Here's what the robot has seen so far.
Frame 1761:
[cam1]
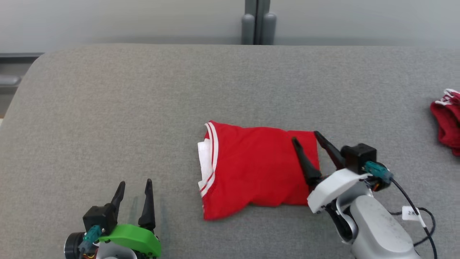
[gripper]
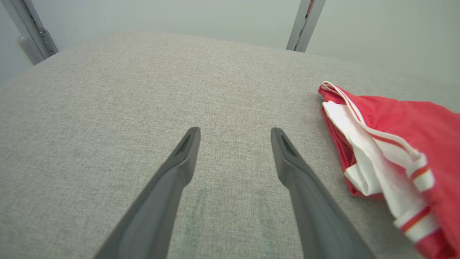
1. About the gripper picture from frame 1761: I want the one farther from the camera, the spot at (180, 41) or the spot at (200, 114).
The spot at (180, 41)
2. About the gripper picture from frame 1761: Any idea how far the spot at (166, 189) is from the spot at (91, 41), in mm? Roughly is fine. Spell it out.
Three hundred eighty-seven millimetres
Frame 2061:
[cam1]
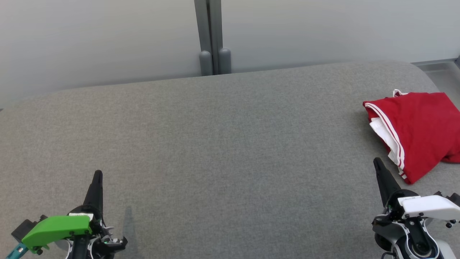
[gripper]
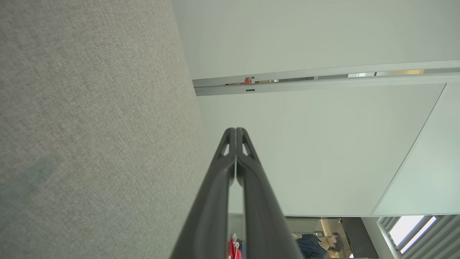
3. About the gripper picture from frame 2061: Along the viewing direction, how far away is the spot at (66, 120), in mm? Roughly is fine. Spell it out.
One hundred twenty-eight millimetres
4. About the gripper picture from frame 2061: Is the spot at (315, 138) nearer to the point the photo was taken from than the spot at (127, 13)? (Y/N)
N
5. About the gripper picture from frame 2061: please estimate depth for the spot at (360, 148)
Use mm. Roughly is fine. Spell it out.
Seven hundred eighty millimetres
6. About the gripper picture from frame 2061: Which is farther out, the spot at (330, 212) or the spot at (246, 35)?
The spot at (330, 212)
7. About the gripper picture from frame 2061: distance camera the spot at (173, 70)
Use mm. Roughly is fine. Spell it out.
Three hundred five millimetres
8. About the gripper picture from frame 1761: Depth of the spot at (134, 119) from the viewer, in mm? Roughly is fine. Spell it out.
One hundred eighty-two millimetres
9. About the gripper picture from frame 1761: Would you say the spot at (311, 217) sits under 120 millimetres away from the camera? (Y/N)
Y
